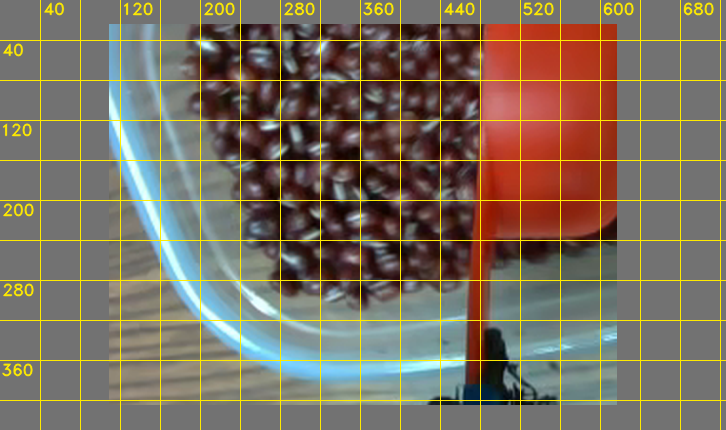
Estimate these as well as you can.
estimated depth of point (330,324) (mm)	230
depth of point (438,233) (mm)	159
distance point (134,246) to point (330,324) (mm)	78
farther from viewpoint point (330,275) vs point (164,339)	point (164,339)
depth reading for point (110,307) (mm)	259
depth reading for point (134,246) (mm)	247
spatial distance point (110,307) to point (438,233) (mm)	153
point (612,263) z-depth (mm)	193
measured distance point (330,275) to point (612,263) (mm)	94
